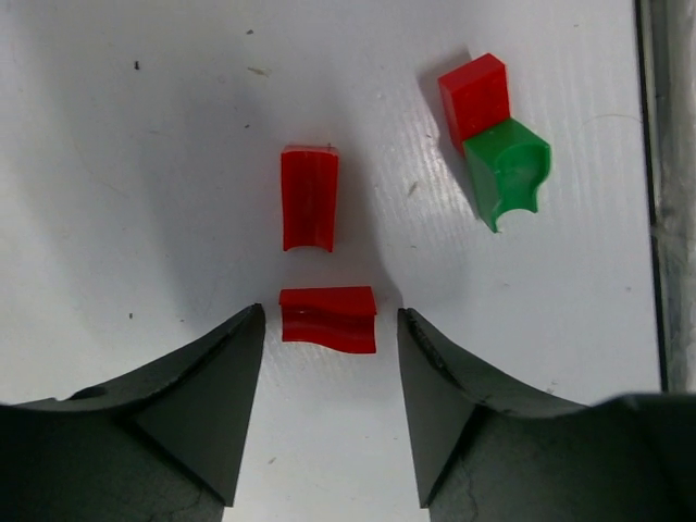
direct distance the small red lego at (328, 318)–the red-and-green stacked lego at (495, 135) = 76 mm.
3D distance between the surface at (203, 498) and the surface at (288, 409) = 79 mm.
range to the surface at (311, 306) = 143 mm.
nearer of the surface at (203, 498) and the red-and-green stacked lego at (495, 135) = The surface at (203, 498).
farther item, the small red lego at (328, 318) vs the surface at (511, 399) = The small red lego at (328, 318).
